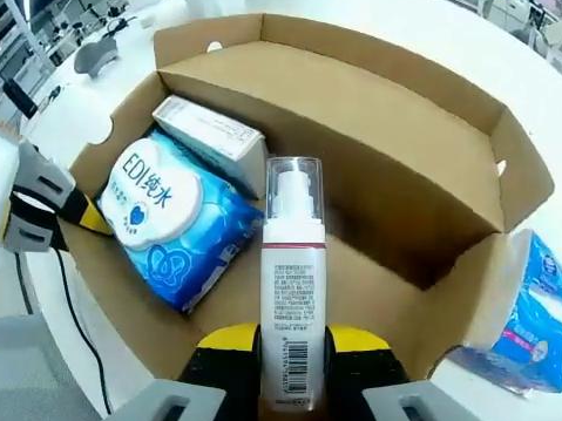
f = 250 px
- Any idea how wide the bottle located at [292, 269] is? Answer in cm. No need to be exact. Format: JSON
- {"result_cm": 3}
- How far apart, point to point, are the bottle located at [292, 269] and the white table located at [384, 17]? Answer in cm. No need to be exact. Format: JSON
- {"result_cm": 52}
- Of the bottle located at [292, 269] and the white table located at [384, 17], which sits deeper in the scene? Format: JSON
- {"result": "white table"}
